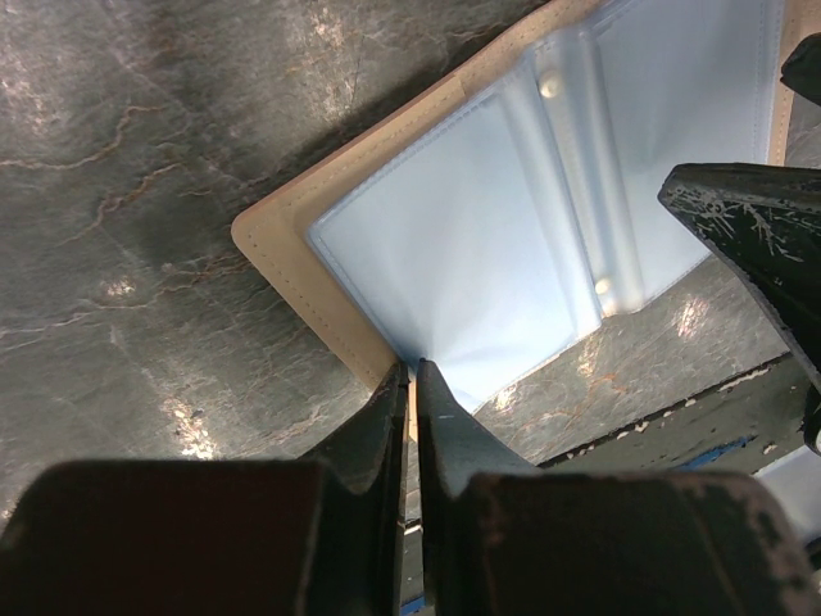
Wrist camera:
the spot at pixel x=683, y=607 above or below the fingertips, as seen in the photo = Below
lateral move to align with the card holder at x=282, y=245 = Left: 1.1 inches
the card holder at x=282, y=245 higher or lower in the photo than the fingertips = Higher
